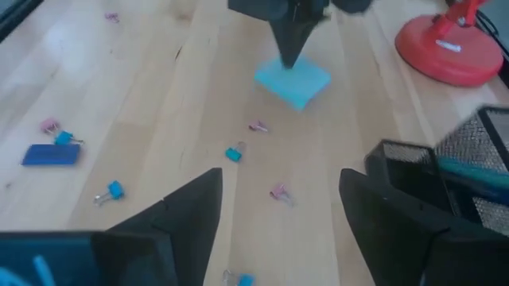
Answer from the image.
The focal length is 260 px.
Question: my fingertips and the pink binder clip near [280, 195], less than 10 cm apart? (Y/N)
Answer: N

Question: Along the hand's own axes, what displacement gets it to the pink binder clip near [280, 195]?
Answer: right by 1.4 cm; down by 8.2 cm; forward by 12.3 cm

